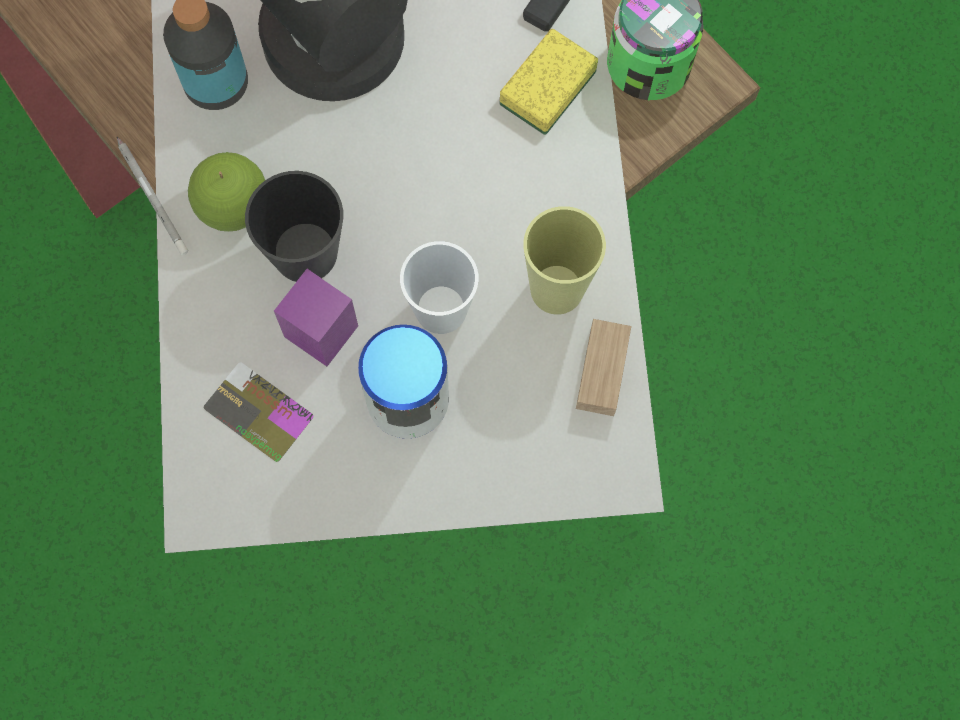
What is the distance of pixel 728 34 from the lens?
2.48 m

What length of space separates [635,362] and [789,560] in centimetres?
99.9

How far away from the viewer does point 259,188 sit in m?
1.28

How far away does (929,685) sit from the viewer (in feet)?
7.13

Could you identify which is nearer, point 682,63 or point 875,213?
point 682,63

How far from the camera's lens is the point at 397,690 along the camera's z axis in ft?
7.11

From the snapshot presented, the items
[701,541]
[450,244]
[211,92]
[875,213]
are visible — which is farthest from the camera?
[875,213]

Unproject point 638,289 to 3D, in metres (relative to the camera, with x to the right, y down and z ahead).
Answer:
(0.254, -0.113, 2.346)

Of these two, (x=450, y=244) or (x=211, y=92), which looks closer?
(x=450, y=244)

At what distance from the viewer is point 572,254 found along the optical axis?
4.337 ft

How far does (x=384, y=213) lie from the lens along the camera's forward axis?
137.0cm

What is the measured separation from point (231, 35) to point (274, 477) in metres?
0.40

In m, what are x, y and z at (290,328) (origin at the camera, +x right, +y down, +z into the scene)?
(-0.166, -0.028, 1.281)

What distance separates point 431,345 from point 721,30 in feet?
4.74

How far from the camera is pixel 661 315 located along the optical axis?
233.4 cm

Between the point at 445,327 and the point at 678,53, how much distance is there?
0.33m

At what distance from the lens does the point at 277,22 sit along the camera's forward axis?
4.549ft
